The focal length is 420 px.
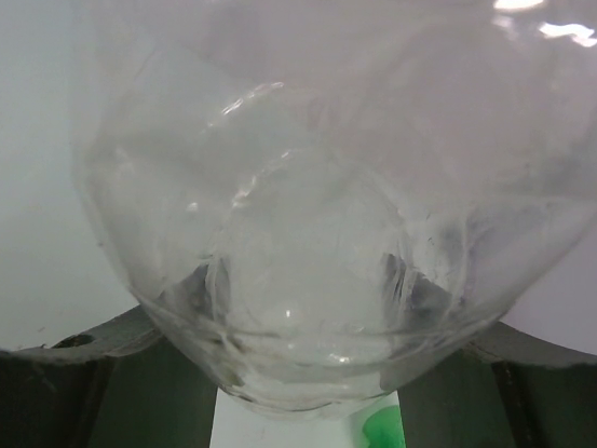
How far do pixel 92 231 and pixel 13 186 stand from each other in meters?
0.061

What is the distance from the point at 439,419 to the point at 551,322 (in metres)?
0.559

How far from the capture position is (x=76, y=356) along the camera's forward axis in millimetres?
65

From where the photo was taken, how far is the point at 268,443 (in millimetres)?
314

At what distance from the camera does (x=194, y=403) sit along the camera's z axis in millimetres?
102

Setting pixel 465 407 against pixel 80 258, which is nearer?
pixel 465 407

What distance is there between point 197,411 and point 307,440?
263 millimetres

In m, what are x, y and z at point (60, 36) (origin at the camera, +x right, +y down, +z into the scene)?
(-0.232, -0.183, 0.411)

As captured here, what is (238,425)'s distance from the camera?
1.010 feet

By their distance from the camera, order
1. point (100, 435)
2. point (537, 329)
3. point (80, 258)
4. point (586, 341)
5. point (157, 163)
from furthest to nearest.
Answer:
point (537, 329) → point (586, 341) → point (157, 163) → point (80, 258) → point (100, 435)

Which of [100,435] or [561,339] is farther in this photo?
[561,339]

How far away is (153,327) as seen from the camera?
0.288 ft

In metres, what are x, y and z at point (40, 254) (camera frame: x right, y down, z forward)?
(-0.176, 0.021, 0.291)

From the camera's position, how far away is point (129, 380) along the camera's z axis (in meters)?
0.067

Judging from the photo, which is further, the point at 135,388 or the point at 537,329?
the point at 537,329

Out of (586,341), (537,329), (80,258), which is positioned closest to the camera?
(80,258)

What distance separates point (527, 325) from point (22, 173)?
606 mm

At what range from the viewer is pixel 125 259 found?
0.313m

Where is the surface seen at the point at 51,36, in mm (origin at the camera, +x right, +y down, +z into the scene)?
(-236, -180, 403)

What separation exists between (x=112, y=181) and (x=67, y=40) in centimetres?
19.0

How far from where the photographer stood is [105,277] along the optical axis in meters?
0.309

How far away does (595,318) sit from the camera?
50.2 centimetres

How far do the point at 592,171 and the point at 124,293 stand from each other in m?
0.531
